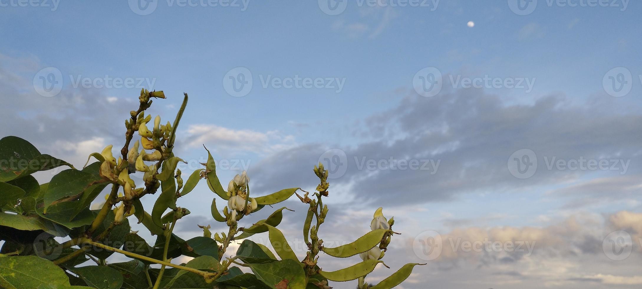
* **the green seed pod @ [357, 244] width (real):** 1.4 centimeters.
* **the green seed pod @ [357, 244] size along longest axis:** 6.4 centimeters.
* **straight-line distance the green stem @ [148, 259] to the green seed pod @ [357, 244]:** 19.8 centimeters.
